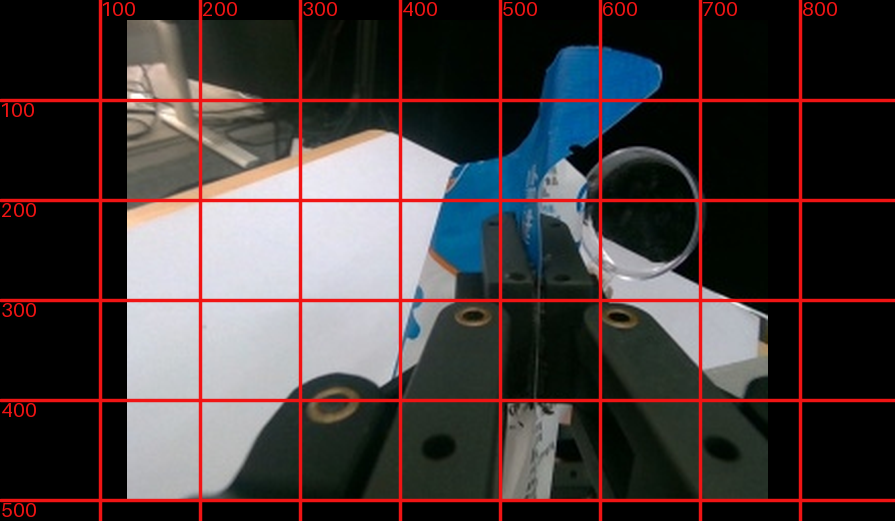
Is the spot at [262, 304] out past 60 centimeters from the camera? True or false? false
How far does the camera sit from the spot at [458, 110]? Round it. 149 centimeters
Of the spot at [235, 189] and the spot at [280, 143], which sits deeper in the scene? the spot at [280, 143]
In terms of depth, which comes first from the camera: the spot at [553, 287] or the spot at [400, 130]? the spot at [553, 287]
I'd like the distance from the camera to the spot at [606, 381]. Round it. 7 centimeters
